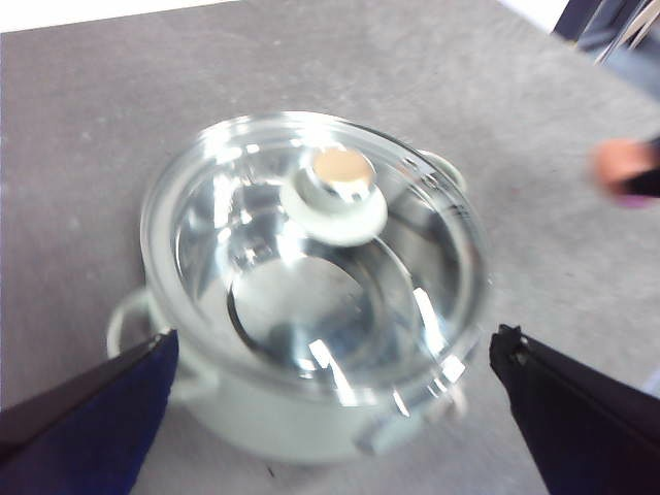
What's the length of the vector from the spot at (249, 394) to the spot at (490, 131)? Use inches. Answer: 22
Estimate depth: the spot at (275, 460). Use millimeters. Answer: 359
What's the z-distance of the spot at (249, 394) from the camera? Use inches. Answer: 10
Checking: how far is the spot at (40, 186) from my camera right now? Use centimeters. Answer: 47
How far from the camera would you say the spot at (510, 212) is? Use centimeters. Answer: 59
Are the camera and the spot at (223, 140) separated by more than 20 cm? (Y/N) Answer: Y
